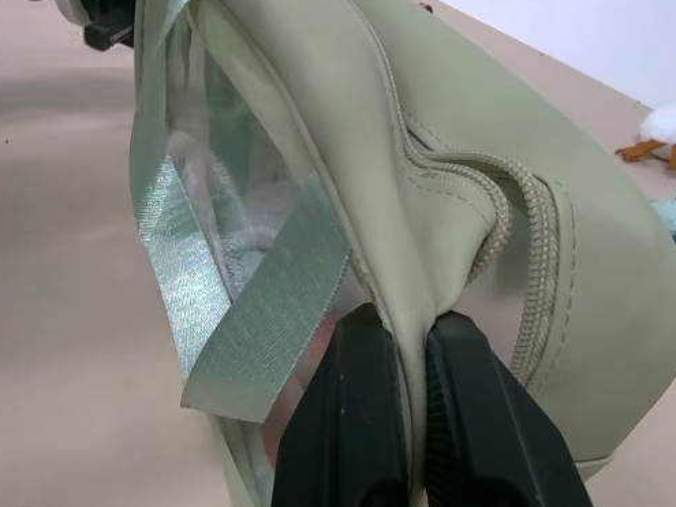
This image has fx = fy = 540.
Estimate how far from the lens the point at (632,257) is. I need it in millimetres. The depth is 99 millimetres.
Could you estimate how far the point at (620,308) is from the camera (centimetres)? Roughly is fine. I'd say 10 centimetres.
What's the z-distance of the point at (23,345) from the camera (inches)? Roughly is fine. I'd say 9 inches.
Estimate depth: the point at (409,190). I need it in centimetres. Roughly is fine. 10 centimetres from the camera.
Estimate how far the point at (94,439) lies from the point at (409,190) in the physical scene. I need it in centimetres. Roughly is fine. Around 17 centimetres, point to point.
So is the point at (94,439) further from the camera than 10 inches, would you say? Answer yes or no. no
